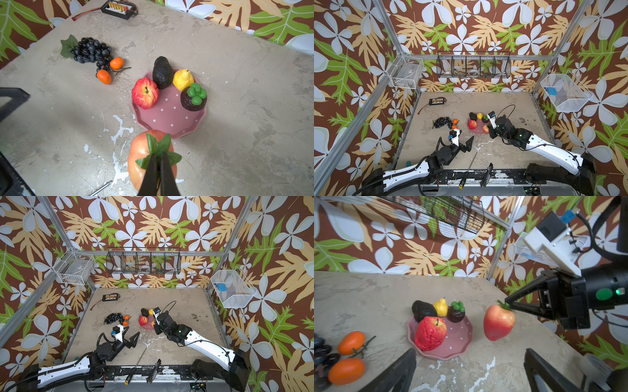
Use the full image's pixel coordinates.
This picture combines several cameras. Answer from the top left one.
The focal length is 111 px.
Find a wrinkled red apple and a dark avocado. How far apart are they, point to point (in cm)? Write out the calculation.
Wrinkled red apple: pixel (145, 96), depth ≈ 24.4 cm
Dark avocado: pixel (162, 73), depth ≈ 27.7 cm
Gap across the image ≈ 6.8 cm
Depth gap = 27.7 - 24.4 = 3.3 cm
Distance = √(gap across the image² + depth gap²) = √(6.8² + 3.3²) = 7.6 cm
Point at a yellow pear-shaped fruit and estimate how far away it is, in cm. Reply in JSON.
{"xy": [182, 79], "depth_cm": 27.8}
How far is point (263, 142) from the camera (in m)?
0.26
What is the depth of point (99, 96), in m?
0.33
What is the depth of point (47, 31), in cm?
49.5
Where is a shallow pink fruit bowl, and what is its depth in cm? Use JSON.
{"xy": [169, 116], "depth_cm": 28.9}
